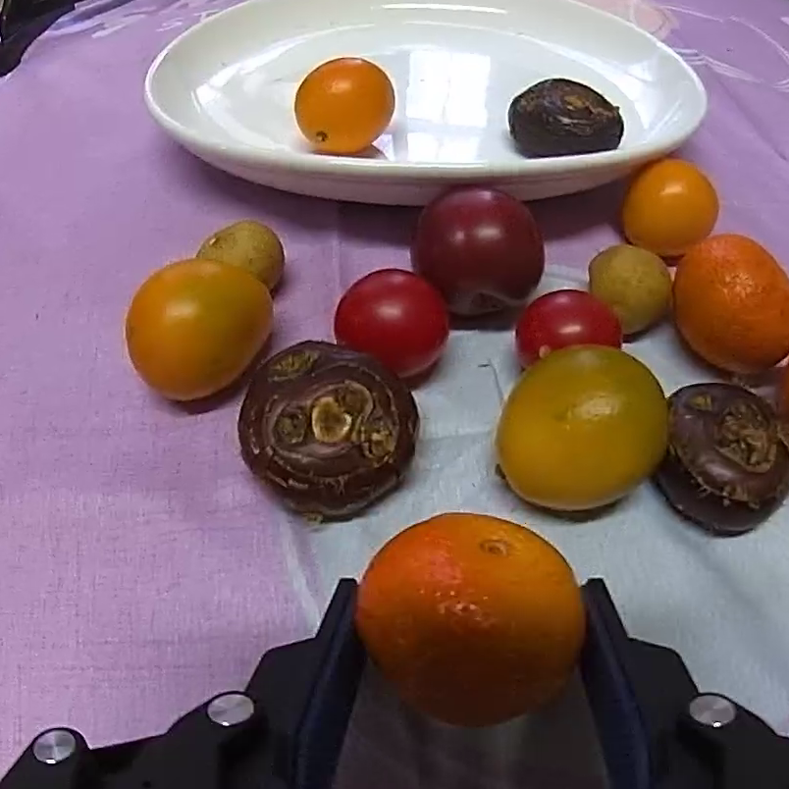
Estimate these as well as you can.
If the camera were pointing due north, would the small orange fruit located at 343,104 be east or west of the orange mandarin located at 471,617?
Answer: west
Pulling the white oval plate located at 243,48 toward the side edge of the photo it's farthest from: right or left?
Answer: right
From the camera's view, is it untrue that the orange mandarin located at 471,617 is not to the left of the small orange fruit located at 343,104?
Answer: no
